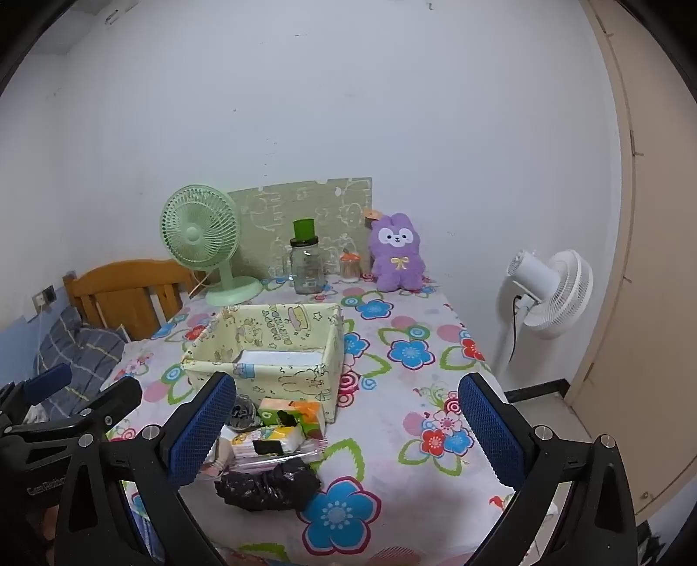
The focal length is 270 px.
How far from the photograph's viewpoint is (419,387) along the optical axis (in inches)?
14.43

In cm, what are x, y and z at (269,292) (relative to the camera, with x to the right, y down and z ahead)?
(-21.1, -1.5, 71.8)

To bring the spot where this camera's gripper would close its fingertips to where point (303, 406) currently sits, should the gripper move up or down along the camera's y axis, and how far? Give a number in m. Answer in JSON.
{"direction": "down", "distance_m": 0.084}

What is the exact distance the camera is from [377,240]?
68.7cm

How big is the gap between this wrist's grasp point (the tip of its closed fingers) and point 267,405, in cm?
20.0

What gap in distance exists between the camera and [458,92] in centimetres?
56.5

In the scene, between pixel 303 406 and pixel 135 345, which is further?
pixel 135 345

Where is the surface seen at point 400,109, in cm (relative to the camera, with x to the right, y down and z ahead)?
(15.1, -52.8, 60.6)

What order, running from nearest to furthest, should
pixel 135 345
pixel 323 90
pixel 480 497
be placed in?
pixel 480 497 → pixel 323 90 → pixel 135 345

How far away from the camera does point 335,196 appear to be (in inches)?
28.37

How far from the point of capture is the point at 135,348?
25.89 inches

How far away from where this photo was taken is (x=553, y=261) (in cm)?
64.1

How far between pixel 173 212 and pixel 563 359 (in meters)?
1.64

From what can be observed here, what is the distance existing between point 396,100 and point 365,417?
76.9 cm

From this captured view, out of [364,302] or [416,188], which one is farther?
[416,188]

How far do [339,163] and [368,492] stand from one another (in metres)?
0.74

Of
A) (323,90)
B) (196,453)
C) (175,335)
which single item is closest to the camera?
(196,453)

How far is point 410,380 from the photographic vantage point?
381 mm

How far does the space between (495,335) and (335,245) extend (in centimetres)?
68.5

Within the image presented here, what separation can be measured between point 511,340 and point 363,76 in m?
1.06

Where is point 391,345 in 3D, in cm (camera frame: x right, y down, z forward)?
(8.1, 8.3, 46.9)

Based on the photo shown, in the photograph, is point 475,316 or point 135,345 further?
point 475,316

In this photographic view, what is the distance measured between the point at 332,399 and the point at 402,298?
0.39 m

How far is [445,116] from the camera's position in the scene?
0.60 meters

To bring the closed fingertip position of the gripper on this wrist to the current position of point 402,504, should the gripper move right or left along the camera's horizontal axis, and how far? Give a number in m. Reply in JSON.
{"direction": "right", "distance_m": 0.056}

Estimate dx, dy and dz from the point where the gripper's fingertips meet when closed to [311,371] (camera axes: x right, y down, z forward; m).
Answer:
(-0.039, 0.041, 0.149)

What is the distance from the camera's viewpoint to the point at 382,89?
1.902 feet
